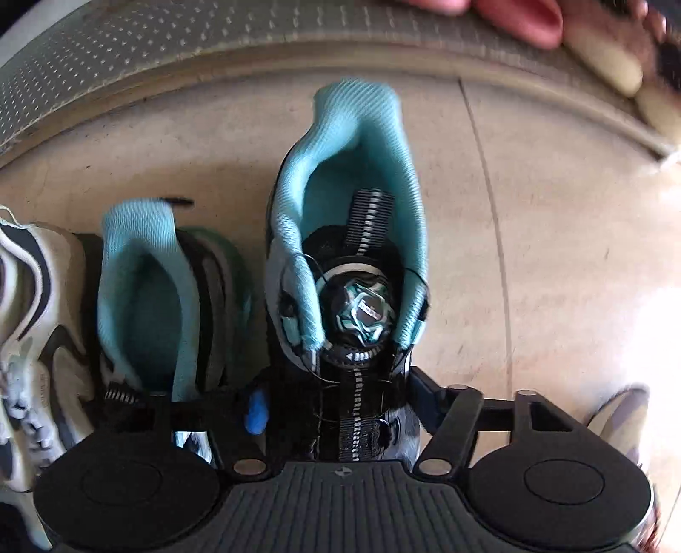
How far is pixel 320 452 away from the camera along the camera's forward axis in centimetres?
11.1

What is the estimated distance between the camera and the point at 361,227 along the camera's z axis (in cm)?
10.7

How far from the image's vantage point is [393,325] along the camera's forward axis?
0.104m

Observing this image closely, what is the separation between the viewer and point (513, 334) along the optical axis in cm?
21.2

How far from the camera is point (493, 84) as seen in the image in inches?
9.17

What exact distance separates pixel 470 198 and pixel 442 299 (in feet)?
0.270

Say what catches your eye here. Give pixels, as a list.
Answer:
- floor shoe (141,289)

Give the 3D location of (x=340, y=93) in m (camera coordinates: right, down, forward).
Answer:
(-0.002, -0.076, 0.101)

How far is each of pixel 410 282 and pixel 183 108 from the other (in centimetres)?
25.8

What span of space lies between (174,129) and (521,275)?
309mm

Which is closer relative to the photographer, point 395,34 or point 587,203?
point 395,34

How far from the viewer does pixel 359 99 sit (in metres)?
0.103

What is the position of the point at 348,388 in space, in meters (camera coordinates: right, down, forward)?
(0.001, 0.032, 0.105)

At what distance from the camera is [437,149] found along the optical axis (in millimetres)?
223

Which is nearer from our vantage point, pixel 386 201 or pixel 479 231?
pixel 386 201

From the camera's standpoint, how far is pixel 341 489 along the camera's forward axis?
0.167 feet

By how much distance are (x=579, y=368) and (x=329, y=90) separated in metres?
0.274
